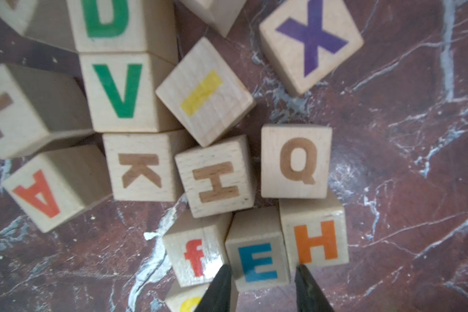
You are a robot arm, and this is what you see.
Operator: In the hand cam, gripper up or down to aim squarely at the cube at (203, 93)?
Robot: Up.
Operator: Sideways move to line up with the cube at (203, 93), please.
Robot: Left 25 mm.
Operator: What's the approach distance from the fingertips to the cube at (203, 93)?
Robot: 19 mm.
